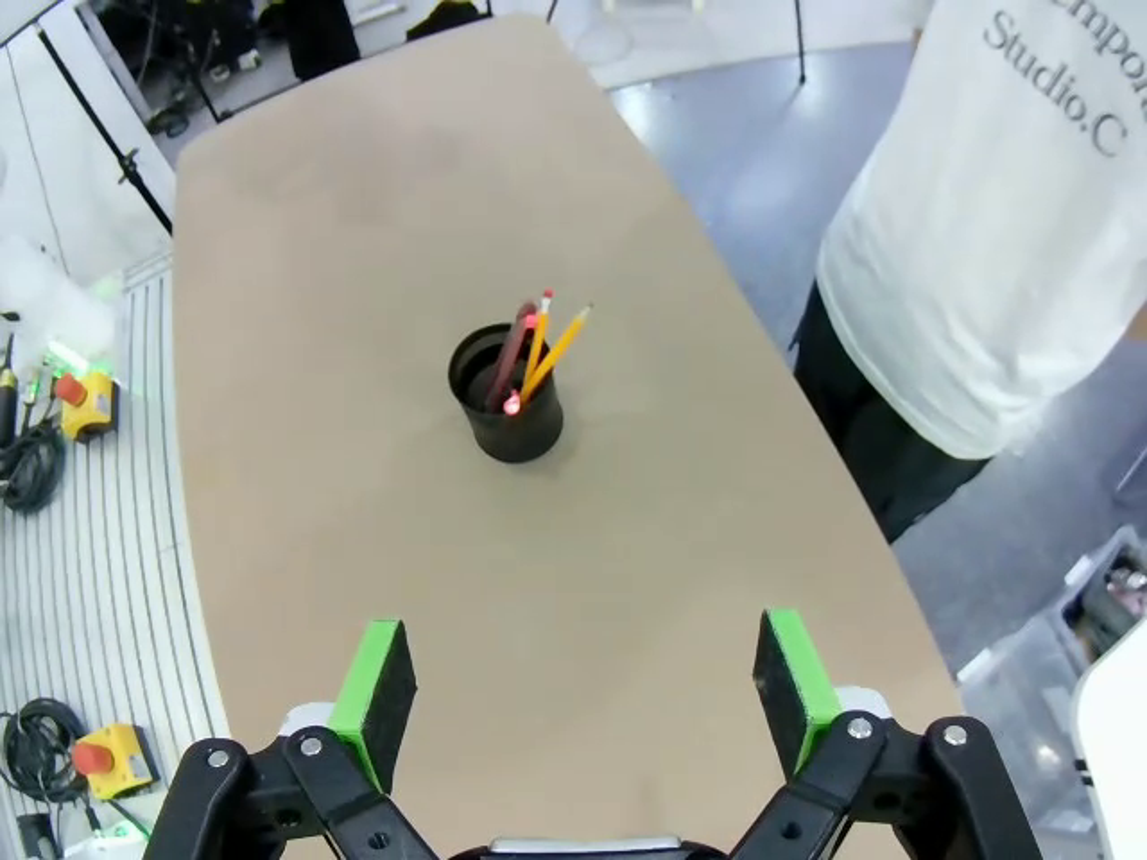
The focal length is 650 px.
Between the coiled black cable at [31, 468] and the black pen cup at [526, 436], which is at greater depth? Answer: the coiled black cable
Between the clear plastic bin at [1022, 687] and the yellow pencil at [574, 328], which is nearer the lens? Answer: the yellow pencil
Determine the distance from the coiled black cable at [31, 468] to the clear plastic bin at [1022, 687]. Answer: approx. 202.2 centimetres
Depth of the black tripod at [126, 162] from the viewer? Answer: approx. 96.3 centimetres
